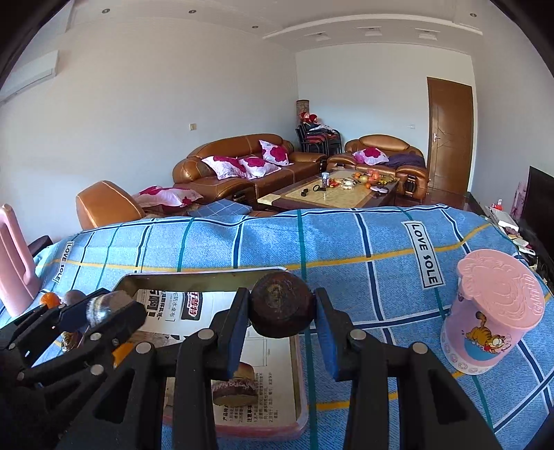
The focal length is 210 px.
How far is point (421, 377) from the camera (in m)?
0.049
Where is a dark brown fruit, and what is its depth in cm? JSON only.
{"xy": [282, 312], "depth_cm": 10.4}
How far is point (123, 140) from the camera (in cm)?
160.6
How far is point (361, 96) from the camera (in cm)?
307.8
